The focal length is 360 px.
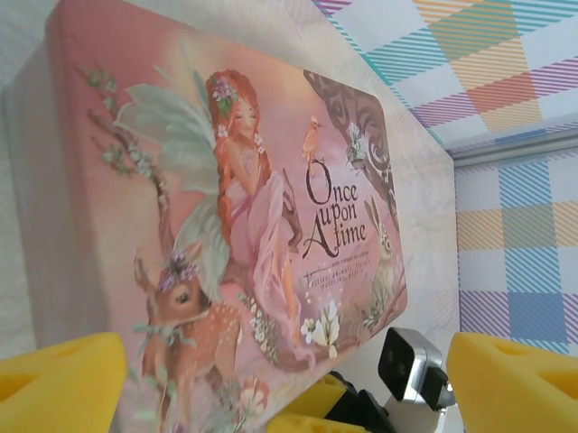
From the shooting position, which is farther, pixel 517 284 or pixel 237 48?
pixel 517 284

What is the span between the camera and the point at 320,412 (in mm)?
266

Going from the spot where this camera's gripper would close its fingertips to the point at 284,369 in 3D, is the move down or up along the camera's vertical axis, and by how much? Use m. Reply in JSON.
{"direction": "down", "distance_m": 0.040}

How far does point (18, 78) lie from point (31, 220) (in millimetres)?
71

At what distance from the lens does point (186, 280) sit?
0.450 feet

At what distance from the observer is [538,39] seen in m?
0.458

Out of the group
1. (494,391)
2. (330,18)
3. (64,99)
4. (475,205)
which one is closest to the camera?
(494,391)

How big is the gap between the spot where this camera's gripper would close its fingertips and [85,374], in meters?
0.047

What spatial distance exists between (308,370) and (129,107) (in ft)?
0.503

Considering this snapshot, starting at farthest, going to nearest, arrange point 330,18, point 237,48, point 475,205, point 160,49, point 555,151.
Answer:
point 475,205 → point 555,151 → point 330,18 → point 237,48 → point 160,49

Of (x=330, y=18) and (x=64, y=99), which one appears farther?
(x=330, y=18)

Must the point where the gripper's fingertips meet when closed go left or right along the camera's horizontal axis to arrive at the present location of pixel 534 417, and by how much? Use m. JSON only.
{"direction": "right", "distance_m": 0.044}

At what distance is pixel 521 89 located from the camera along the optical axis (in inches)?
22.13

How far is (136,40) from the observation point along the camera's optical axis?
133 millimetres

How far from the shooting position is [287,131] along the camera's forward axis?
19.5 cm

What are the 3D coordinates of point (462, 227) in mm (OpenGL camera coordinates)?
(402, -23, -791)

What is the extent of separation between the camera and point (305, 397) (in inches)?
10.42

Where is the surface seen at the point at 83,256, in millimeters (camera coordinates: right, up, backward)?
(-63, -12, -110)

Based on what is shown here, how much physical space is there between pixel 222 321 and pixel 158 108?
90 millimetres

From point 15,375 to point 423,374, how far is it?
0.785ft

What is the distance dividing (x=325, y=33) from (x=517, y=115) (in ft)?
1.449

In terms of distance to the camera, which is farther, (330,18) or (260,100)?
(330,18)

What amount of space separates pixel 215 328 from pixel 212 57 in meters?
0.120

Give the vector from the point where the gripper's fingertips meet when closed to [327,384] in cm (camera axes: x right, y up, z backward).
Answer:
(3.3, -9.4, -18.1)

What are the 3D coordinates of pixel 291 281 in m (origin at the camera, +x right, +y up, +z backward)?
(0.004, -0.033, -0.185)

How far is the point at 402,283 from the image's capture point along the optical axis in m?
0.291

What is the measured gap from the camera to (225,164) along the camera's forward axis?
6.24 inches
